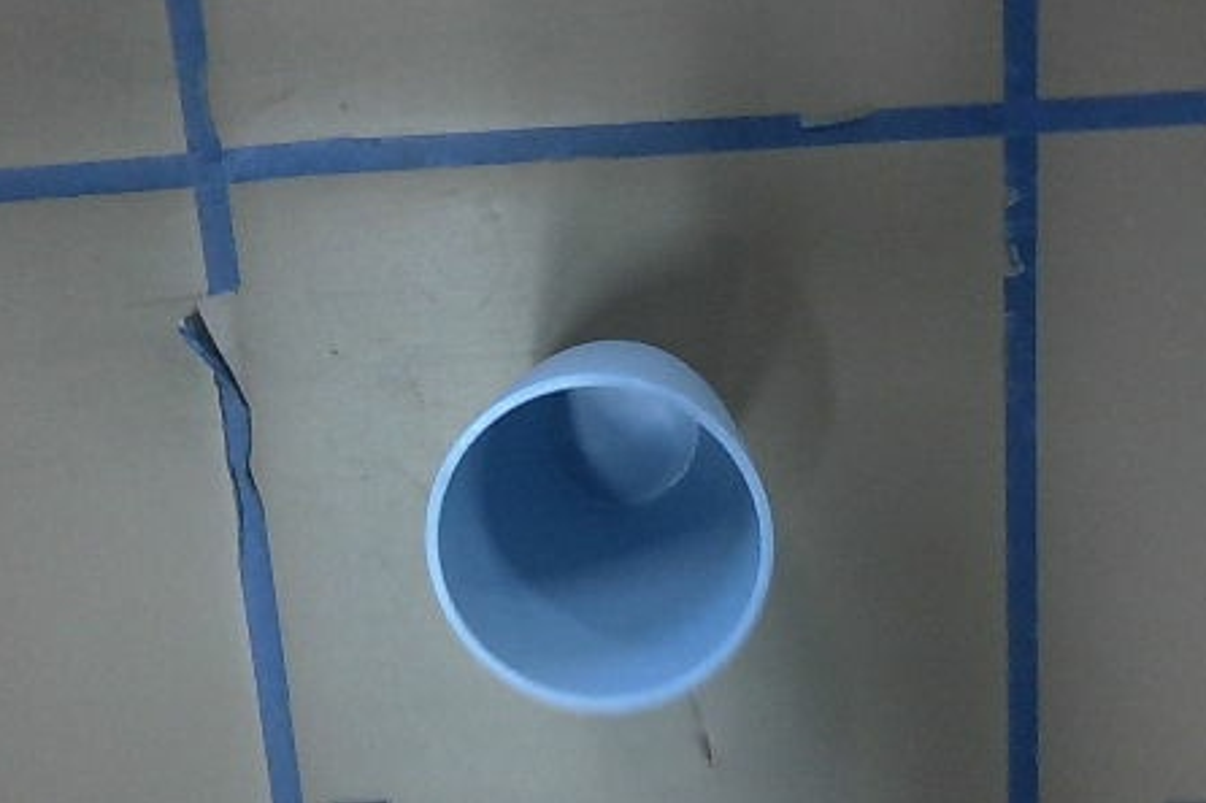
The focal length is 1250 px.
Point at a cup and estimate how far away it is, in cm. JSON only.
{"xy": [598, 509], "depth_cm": 38.4}
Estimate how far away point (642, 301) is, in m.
0.38
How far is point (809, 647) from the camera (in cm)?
40.1
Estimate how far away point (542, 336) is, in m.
0.38
